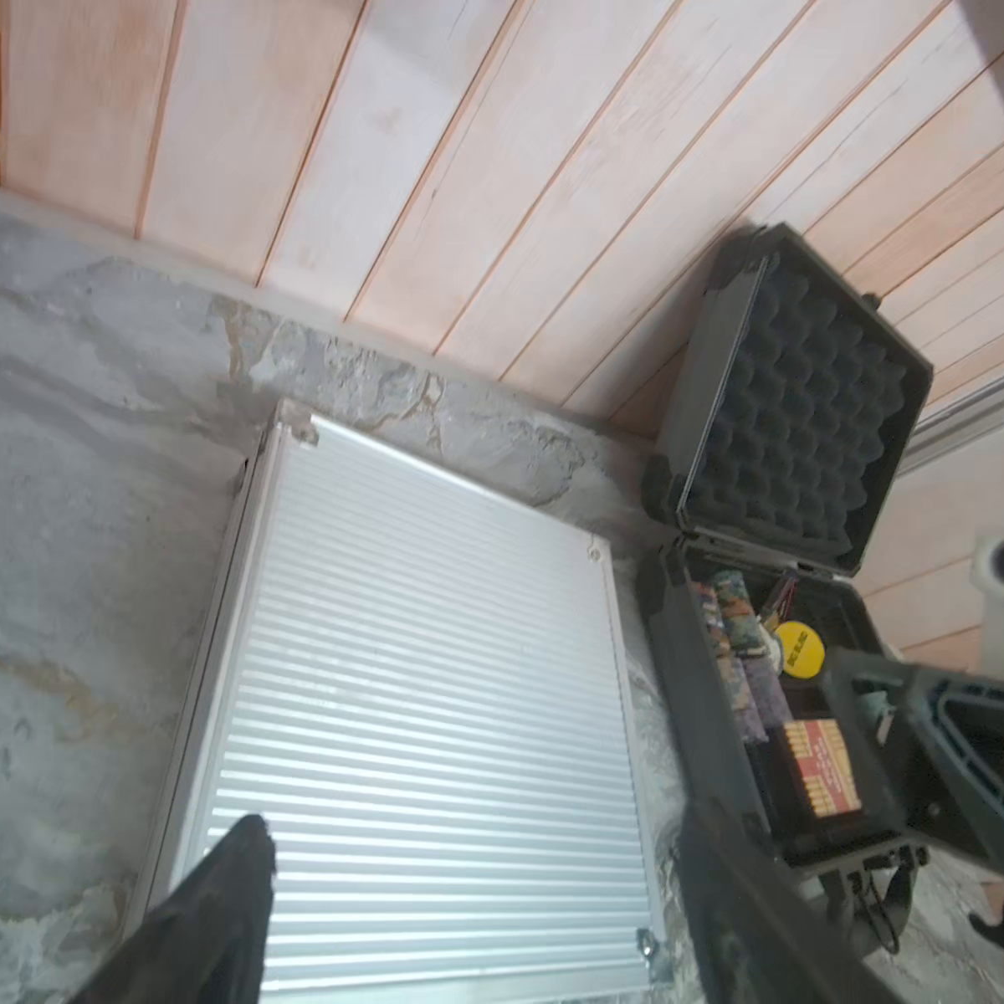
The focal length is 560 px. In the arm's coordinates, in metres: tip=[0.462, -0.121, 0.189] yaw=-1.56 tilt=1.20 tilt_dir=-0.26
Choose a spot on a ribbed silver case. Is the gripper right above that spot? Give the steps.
Ribbed silver case: at (406, 713)
Where the gripper would land: (221, 905)
Gap right in the picture ≈ 0.037 m
Gap up in the picture ≈ 0.055 m
Picture right, in the arm's axes = (cos(yaw), sin(yaw)) = (cos(-1.56), sin(-1.56)) = (0.011, -1.000)
Picture up, in the arm's axes = (-sin(yaw), cos(yaw)) = (1.000, 0.011)
Move = gap right × picture right + gap up × picture up = 0.037 × (0.011, -1.000) + 0.055 × (1.000, 0.011) = (0.055, -0.036) m
New position = tip + move = (0.462, -0.121) + (0.055, -0.036) = (0.517, -0.157) m
Distance to move = √(0.055² + (-0.036)²) = 0.066 m
Lined up (within 0.02 m)? 0.066 ≥ 0.02, so no
